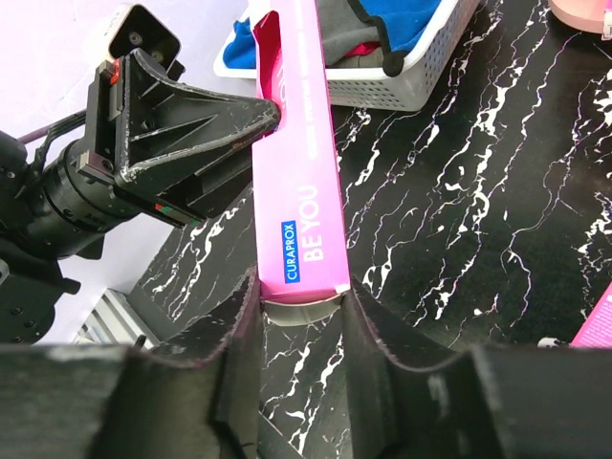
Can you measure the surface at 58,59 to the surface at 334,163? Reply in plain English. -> Best guess: 53.9 cm.
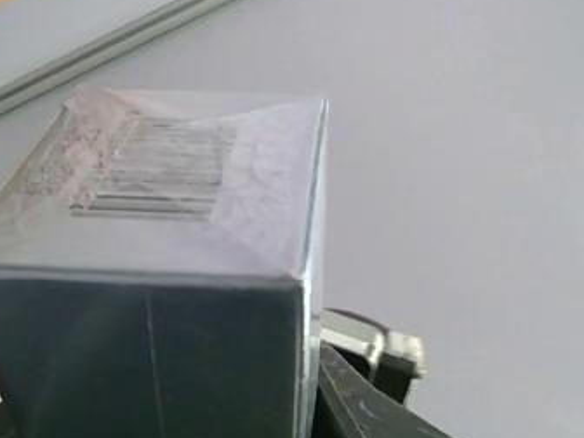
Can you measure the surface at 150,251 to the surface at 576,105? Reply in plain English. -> Best guess: 92.5 cm.
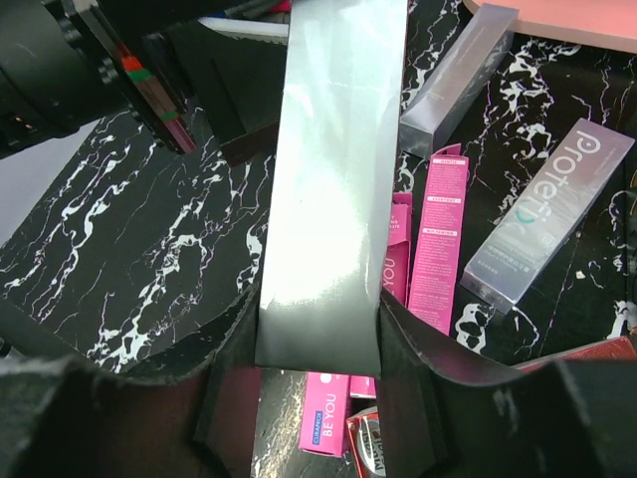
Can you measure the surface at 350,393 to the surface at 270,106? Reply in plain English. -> Best guess: 20.9 cm.
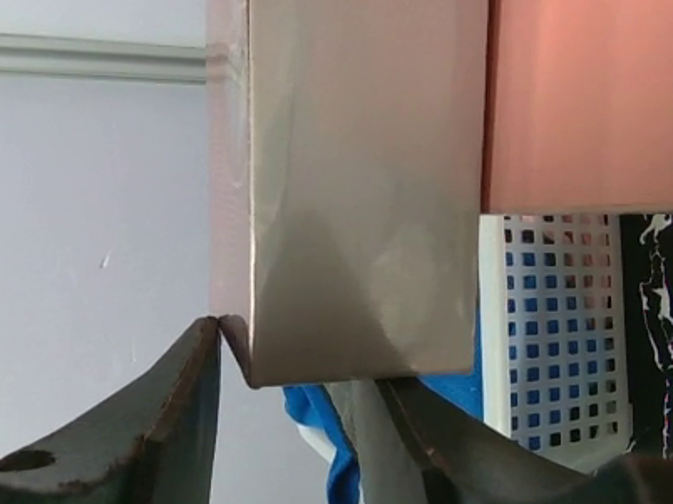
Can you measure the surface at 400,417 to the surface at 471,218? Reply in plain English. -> Best guess: 3.4 cm.
